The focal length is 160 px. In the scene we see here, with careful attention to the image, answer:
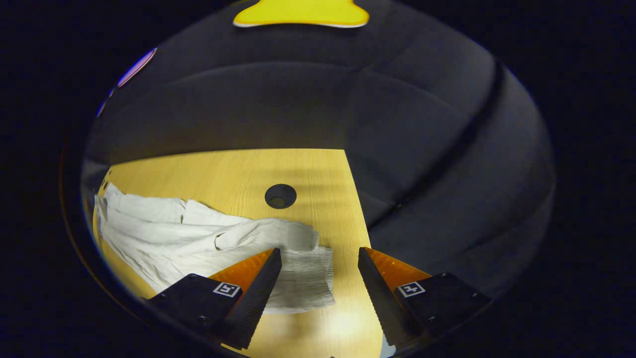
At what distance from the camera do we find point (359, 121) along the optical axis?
0.865 feet

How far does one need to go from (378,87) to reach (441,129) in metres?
0.164

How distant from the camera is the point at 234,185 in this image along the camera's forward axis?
0.909 ft

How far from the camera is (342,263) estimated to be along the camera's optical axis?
19.9 centimetres

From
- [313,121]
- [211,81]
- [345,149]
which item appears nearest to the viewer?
[211,81]

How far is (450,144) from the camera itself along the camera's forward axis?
9.26 inches

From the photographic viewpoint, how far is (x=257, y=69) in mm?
148

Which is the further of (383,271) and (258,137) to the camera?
(258,137)

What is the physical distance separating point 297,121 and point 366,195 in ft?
0.960

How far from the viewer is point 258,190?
276mm

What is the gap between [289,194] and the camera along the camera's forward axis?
276 millimetres

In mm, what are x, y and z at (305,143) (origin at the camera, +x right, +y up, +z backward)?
(-30, 96, -334)

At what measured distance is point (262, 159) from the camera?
1.097ft

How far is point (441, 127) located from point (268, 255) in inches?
14.24

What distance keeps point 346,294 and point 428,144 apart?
338 millimetres

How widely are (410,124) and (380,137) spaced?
0.231 feet

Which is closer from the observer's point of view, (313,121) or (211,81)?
(211,81)

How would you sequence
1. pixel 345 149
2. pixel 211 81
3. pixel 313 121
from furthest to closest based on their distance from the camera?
pixel 345 149 > pixel 313 121 > pixel 211 81

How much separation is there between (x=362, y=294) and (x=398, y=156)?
0.309m

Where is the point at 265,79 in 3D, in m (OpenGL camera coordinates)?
(-0.075, 0.163, -0.169)

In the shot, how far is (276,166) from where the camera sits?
323 millimetres

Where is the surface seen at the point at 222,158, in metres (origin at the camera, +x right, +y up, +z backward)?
(-0.229, 0.066, -0.324)
